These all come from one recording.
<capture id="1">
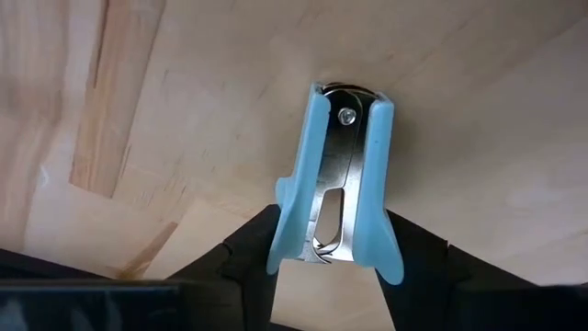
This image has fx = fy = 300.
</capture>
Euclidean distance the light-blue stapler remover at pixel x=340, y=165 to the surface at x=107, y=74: 7 centimeters
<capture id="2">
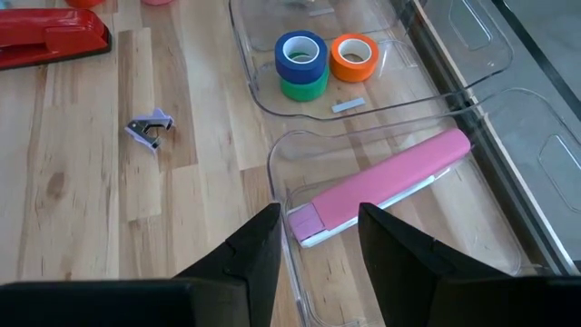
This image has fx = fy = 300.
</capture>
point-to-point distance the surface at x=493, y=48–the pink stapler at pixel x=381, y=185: 24 centimeters
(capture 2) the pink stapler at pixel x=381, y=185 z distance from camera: 26 centimeters
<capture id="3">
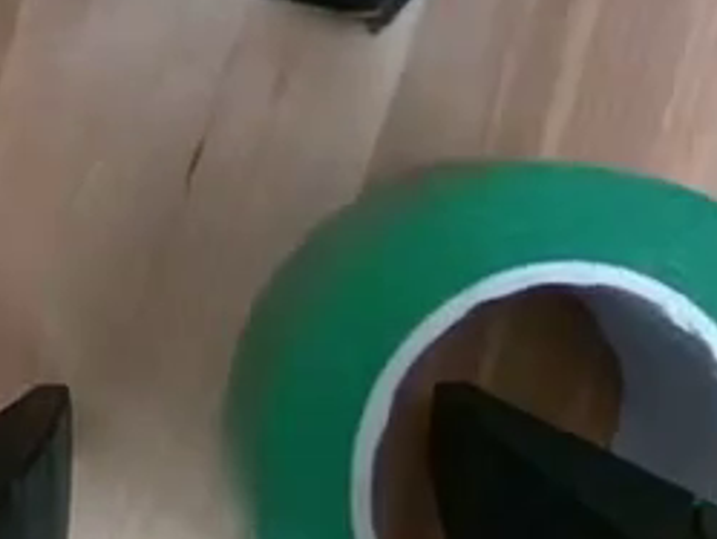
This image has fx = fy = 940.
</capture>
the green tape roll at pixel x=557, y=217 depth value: 10 centimeters
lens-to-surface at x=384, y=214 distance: 10 centimeters
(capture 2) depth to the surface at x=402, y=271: 7 centimeters
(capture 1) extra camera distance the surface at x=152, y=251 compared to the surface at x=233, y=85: 7 centimeters
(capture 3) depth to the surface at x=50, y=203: 11 centimeters
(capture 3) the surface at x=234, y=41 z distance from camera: 11 centimeters
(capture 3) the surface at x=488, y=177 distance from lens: 10 centimeters
